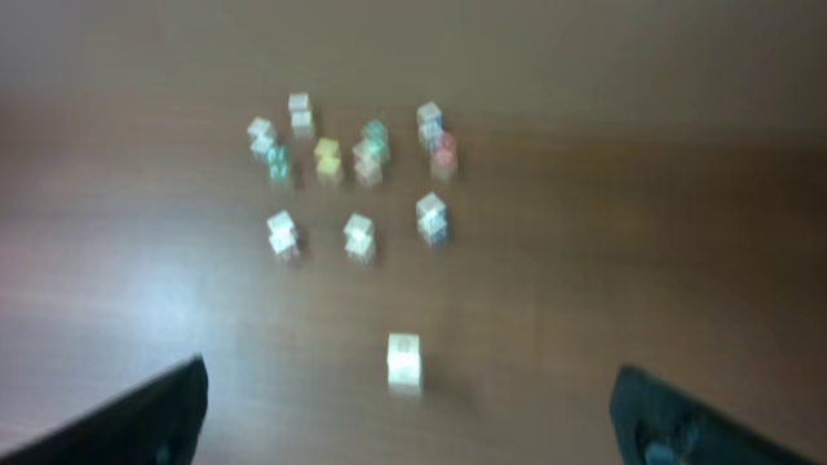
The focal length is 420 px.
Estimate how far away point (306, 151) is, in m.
0.68
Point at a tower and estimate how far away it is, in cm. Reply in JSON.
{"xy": [403, 362], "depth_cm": 41.8}
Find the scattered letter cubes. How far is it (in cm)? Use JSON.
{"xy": [358, 233], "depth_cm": 56.4}
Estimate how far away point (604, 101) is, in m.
0.62
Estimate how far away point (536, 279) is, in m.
0.55
